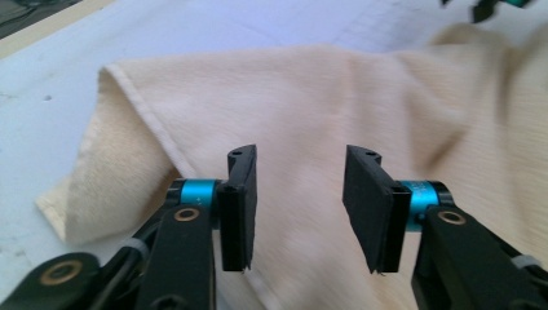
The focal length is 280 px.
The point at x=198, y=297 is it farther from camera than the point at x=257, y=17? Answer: No
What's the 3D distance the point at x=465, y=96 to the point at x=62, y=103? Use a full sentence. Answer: The point at x=465, y=96 and the point at x=62, y=103 sit about 34.5 cm from each other.
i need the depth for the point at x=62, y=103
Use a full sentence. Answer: Judging by eye, the point at x=62, y=103 is 24.6 cm from the camera.
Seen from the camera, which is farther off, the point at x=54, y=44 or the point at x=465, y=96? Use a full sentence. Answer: Given the point at x=54, y=44 and the point at x=465, y=96, the farther one from the lens is the point at x=54, y=44.
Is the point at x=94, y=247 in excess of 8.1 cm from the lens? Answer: Yes
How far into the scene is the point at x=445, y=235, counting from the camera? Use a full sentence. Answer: Looking through the camera, the point at x=445, y=235 is about 6.2 cm away.
